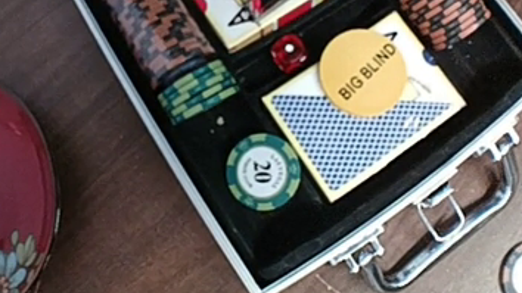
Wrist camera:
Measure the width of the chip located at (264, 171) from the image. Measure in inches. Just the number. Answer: 1.5
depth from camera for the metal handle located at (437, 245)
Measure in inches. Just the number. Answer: 9.1
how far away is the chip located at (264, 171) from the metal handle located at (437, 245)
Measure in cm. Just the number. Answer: 10.2
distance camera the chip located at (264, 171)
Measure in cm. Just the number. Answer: 24.9
